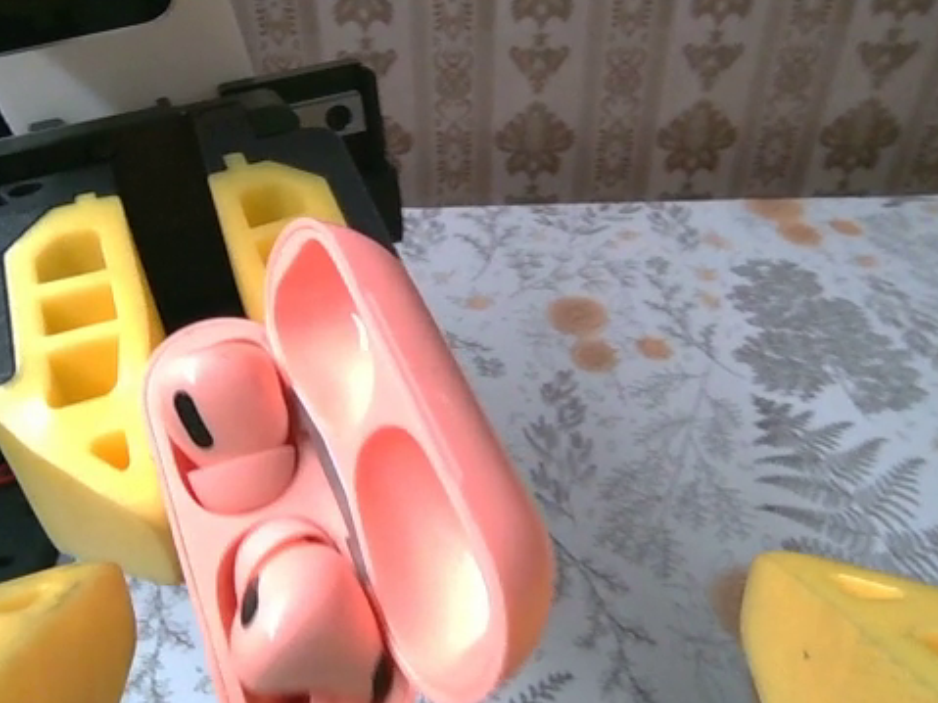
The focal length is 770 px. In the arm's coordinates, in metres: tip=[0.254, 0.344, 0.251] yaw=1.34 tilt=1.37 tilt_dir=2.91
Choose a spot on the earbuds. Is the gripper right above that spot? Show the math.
Earbuds: pixel (218, 423)
Where the gripper would land: (438, 594)
Error right in the image ~ -0.025 m
Error up in the image ~ 0.011 m
Image right, in the arm's axes = (cos(yaw), sin(yaw)) = (cos(1.34), sin(1.34)) = (0.229, 0.973)
Image up, in the arm's axes = (-sin(yaw), cos(yaw)) = (-0.973, 0.229)
Move = error right * image right + error up * image up = -0.025 * (0.229, 0.973) + 0.011 * (-0.973, 0.229) = (-0.016, -0.022) m
Target = tip + move = (0.254, 0.344) + (-0.016, -0.022) = (0.238, 0.322) m
Distance to move = sqrt((-0.016)**2 + (-0.022)**2) = 0.027 m
Lined up (within 0.02 m)? 0.027 >= 0.02, so no
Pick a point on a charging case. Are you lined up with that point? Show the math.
Charging case: pixel (433, 519)
Where the gripper would land: (438, 594)
Error right in the image ~ 0.000 m
Error up in the image ~ -0.001 m
Image right, in the arm's axes = (cos(yaw), sin(yaw)) = (cos(1.34), sin(1.34)) = (0.229, 0.973)
Image up, in the arm's axes = (-sin(yaw), cos(yaw)) = (-0.973, 0.229)
Move = error right * image right + error up * image up = 0.000 * (0.229, 0.973) + (-0.001) * (-0.973, 0.229) = (0.001, 0.000) m
Target = tip + move = (0.254, 0.344) + (0.001, 0.000) = (0.255, 0.344) m
Distance to move = sqrt(0.001**2 + 0.000**2) = 0.001 m
Lined up (within 0.02 m)? 0.001 < 0.02, so yes
